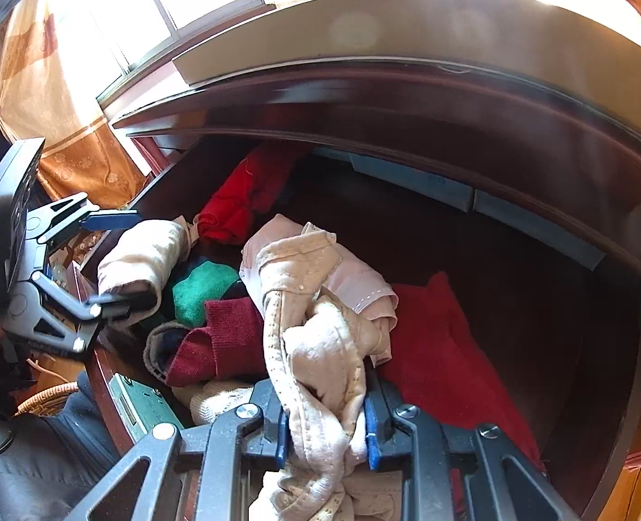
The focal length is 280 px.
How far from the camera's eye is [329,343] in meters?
0.09

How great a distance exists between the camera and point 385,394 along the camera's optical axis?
8.5 centimetres

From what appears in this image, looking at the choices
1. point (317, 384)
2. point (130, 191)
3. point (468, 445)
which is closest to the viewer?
point (468, 445)

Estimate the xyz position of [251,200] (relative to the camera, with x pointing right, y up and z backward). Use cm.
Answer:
(-7.5, 6.6, -29.1)

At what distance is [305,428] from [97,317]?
6.16 inches

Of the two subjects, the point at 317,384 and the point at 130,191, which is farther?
the point at 130,191

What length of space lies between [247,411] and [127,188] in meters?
2.39

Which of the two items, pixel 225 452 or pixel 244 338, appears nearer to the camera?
pixel 225 452

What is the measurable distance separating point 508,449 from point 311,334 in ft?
0.23

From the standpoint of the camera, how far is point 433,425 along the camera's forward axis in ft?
0.22

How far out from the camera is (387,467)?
0.06 m

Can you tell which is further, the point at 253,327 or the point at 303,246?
the point at 253,327

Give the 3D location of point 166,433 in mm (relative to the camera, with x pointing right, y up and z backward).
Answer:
(-44, -47, -58)

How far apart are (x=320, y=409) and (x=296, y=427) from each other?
1.0 centimetres

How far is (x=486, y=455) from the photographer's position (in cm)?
4.8

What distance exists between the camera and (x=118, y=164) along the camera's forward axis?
1.67 metres

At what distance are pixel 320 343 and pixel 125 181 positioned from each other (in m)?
2.39

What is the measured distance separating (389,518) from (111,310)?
0.696 feet

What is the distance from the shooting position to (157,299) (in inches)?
7.62

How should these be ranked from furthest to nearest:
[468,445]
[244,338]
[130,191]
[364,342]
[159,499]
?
[130,191], [244,338], [364,342], [468,445], [159,499]

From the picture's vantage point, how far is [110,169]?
1.63 metres

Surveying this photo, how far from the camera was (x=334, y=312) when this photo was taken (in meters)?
0.10

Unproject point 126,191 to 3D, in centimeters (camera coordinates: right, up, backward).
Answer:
(-155.4, 59.8, -179.0)
